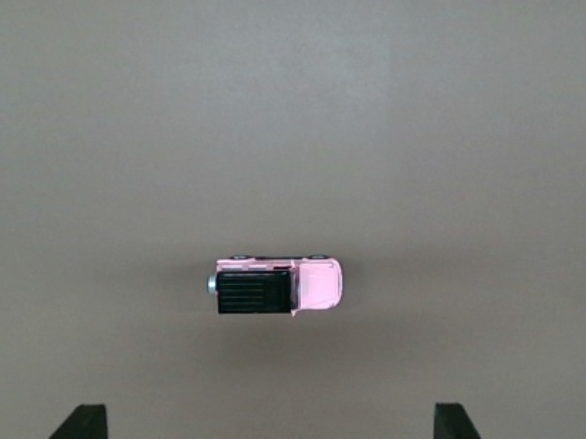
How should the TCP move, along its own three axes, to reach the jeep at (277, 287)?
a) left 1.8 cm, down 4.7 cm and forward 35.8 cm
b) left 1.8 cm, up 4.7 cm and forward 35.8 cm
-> a
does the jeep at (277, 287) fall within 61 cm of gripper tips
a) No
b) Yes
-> b
